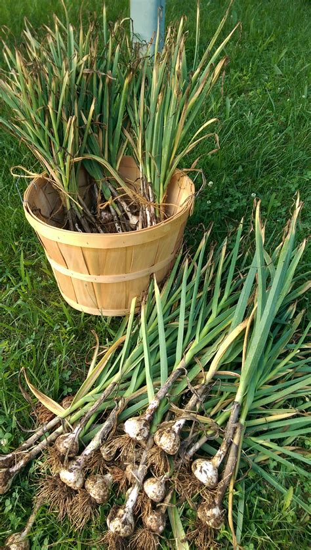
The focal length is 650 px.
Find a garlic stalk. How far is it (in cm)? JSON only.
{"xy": [214, 504], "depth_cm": 140.8}
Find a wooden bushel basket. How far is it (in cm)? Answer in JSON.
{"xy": [107, 253], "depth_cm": 161.8}
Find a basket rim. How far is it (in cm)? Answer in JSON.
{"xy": [104, 237], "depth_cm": 157.3}
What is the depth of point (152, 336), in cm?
163.8
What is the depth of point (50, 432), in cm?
160.4
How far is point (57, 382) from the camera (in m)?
1.679
